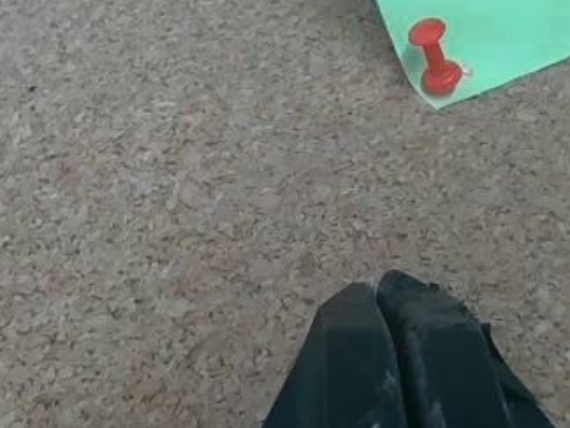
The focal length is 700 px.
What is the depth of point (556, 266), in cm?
11.1
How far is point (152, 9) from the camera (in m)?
0.148
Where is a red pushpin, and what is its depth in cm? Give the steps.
Pixel: (442, 74)
Opposite edges: (425, 20), (446, 93)
Size in the image = √((446 − 425)² + (93 − 20)²) = 76 px
Actual size ≈ 1.4 cm
Depth = focal length × actual size ÷ size in the image = 700 × 1.4 ÷ 76 = 12.9 cm
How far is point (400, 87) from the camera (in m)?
0.134
